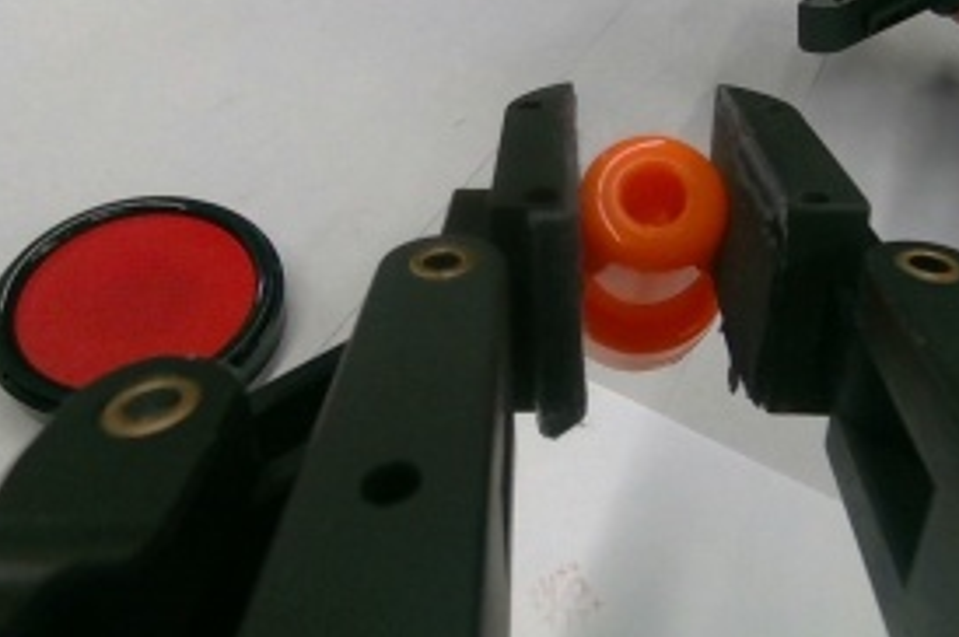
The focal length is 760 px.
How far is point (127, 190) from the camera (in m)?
0.229
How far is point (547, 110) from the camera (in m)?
0.104
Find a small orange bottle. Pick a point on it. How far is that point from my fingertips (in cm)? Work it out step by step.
Where the fingertips would meet: pixel (625, 191), depth ≈ 10.8 cm
Small orange bottle: pixel (649, 183), depth ≈ 10.3 cm
Ahead = object depth − fingertip depth = 10.3 − 10.8 = -0.5 cm
Right of the fingertips ≈ 0.3 cm
Down from the fingertips ≈ -0.1 cm
Total distance = √(ahead² + right² + down²) = √((-0.5)² + 0.3² + (-0.1)²) = 0.6 cm
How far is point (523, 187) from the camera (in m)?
0.085
